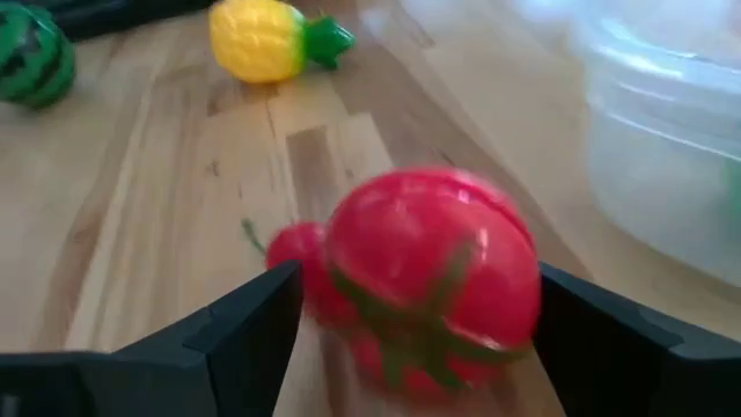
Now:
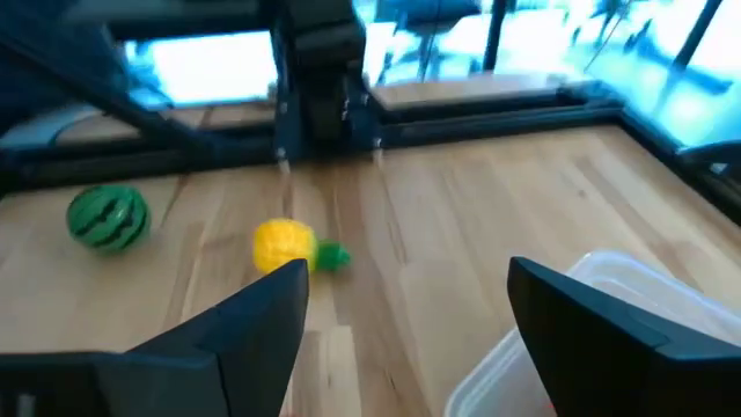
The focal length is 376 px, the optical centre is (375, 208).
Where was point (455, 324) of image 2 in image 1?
[520, 84]
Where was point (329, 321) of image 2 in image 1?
[335, 114]
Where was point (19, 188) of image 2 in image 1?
out of view
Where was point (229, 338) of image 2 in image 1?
on the gripper
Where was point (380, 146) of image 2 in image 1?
out of view
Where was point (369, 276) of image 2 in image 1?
[383, 64]
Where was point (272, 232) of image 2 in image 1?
[232, 5]
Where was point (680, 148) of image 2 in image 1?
out of view
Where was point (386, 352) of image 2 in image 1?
[426, 128]
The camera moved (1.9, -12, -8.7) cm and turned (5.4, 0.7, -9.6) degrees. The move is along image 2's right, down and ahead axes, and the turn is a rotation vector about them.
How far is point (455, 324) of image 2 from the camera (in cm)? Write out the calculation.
In image 1: (520, 84)
Lens distortion: small
Without the rotation = (520, 84) rotated by (-5.4, -0.7, 9.6) degrees = (527, 147)
Disparity in y = 147 - 324 = -177 px
Pixels from centre = 147 - 208 = -61 px
Depth = (focal length * move down - pixels from centre * move ahead) / disparity = (376 * (-12) - (-61) * (-8.7)) / (-177) = (-4512 - 530.7) / (-177) = -5042.7 / (-177) = 28.5 cm
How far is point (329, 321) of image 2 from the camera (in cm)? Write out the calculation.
In image 1: (335, 114)
Lens distortion: small
Without the rotation = (335, 114) rotated by (-5.4, -0.7, 9.6) degrees = (344, 145)
Disparity in y = 145 - 321 = -176 px
Pixels from centre = 145 - 208 = -63 px
Depth = (focal length * move down - pixels from centre * move ahead) / disparity = (376 * (-12) - (-63) * (-8.7)) / (-176) = (-4512 - 548.1) / (-176) = -5060.1 / (-176) = 28.8 cm
